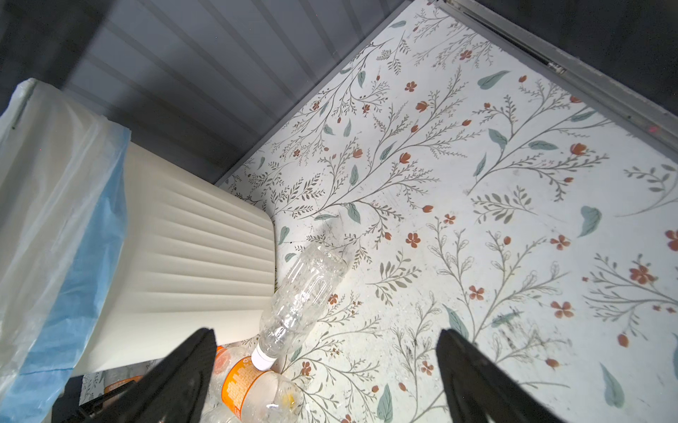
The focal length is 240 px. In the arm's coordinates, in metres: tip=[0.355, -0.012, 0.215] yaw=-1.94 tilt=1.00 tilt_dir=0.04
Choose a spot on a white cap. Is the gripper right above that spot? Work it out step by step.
White cap: at (262, 362)
Where the gripper would land: (424, 326)
Offset right in the picture ≈ -0.192 m
Offset up in the picture ≈ -0.039 m
Picture right, in the arm's axes = (cos(yaw), sin(yaw)) = (cos(-1.94), sin(-1.94)) = (-0.361, -0.933)
Picture up, in the arm's axes = (-sin(yaw), cos(yaw)) = (0.933, -0.361)
Move = offset right × picture right + offset up × picture up = -0.192 × (-0.361, -0.933) + (-0.039) × (0.933, -0.361) = (0.033, 0.193) m
Target = tip + move = (0.355, -0.012) + (0.033, 0.193) = (0.388, 0.181) m
Length of the move = √(0.033² + 0.193²) = 0.196 m
Lined up (within 0.02 m)? 0.196 ≥ 0.02, so no
